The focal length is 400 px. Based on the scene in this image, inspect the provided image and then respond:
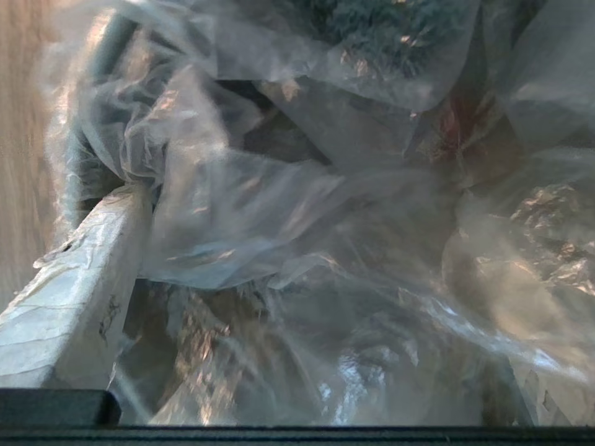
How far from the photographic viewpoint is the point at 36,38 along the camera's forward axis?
509mm

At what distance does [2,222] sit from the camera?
2.210ft

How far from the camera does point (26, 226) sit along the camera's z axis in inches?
25.52

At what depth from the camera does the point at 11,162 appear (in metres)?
0.611
